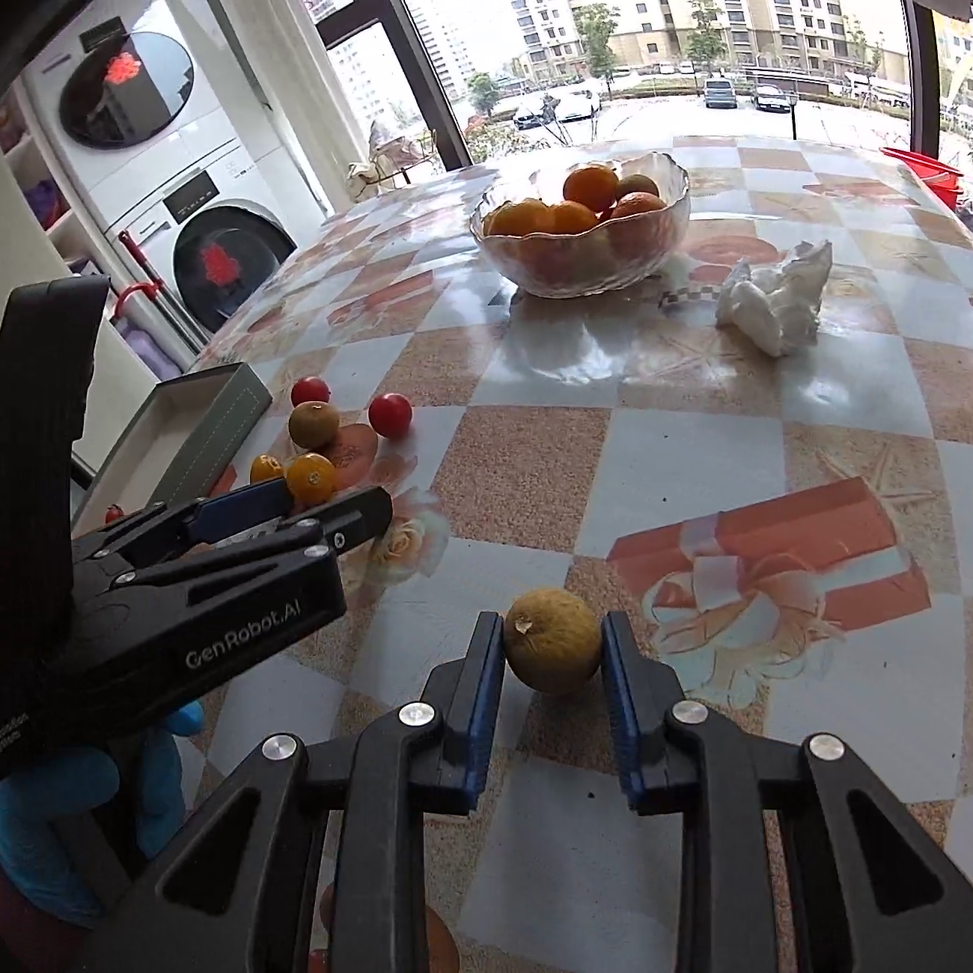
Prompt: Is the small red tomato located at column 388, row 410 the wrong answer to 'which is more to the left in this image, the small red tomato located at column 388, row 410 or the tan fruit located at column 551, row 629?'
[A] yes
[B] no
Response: B

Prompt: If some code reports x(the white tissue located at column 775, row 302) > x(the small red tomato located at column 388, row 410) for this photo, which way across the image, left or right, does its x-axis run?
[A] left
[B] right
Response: B

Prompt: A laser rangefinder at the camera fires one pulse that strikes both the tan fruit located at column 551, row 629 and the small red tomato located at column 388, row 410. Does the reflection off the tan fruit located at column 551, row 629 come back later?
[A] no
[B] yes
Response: A

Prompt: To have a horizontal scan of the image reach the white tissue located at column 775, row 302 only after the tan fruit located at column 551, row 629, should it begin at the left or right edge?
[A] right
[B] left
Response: B

